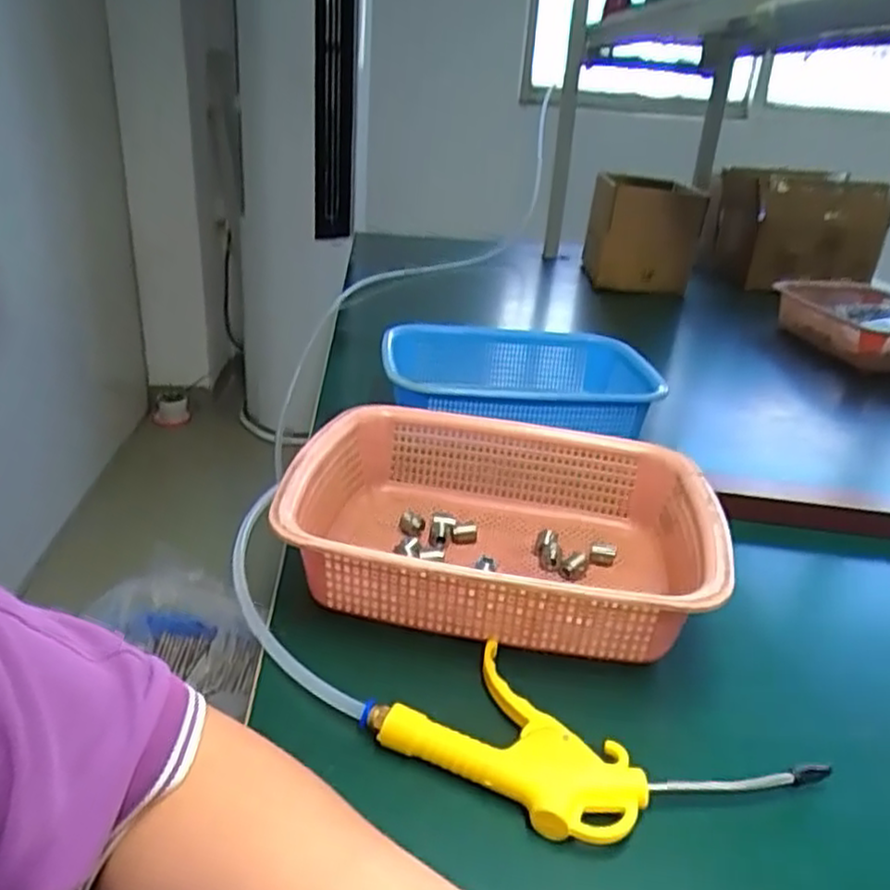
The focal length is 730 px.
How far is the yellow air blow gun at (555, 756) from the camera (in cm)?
39.6
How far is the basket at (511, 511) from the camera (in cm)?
53.9
